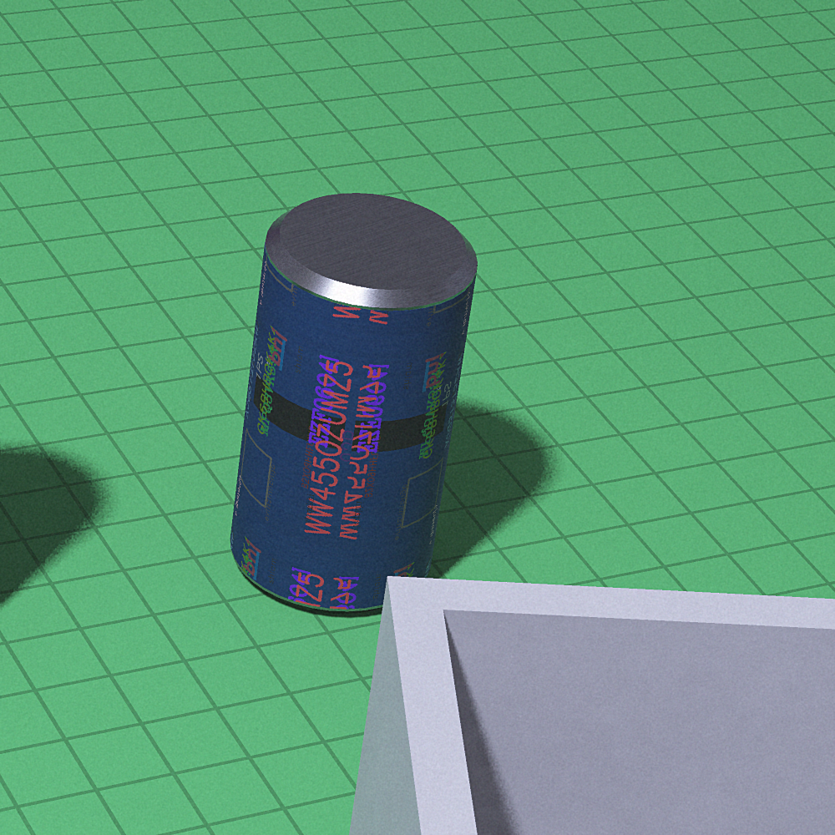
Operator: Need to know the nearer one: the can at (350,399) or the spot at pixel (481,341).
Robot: The can at (350,399) is nearer.
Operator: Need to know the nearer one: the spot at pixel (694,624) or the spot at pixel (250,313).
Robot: The spot at pixel (694,624) is nearer.
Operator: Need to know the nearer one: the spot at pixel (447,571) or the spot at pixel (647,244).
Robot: The spot at pixel (447,571) is nearer.
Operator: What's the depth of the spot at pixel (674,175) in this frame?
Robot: Looks like 1.39 m.
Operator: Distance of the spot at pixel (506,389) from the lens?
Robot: I'd estimate 1.24 m.
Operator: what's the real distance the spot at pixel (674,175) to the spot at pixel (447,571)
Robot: It comes to 0.30 m.
